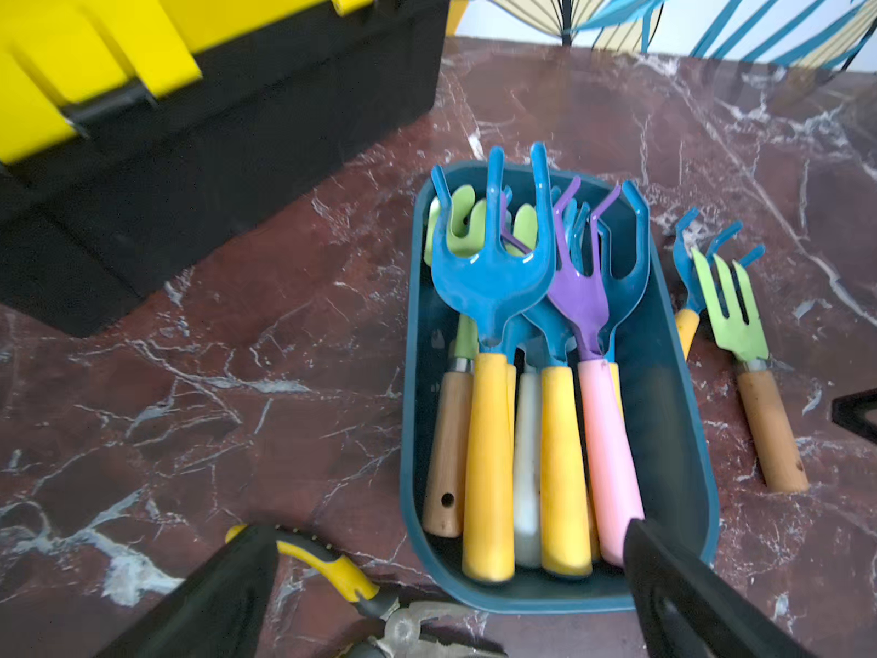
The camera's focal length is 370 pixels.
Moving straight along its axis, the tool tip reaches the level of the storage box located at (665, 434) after 11.0 cm.
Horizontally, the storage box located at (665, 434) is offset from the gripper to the right.
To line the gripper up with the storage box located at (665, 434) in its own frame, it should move 13.0 cm right and 6.6 cm down.
